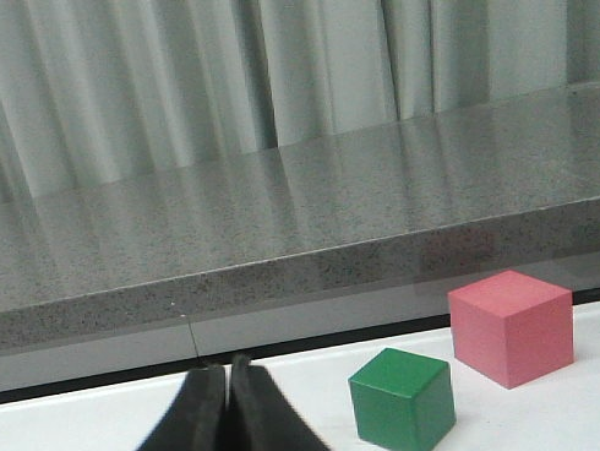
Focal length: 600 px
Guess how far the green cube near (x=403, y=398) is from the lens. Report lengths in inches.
15.1 inches

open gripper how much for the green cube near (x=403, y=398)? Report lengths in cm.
7.4 centimetres

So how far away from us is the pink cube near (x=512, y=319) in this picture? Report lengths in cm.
43.0 centimetres

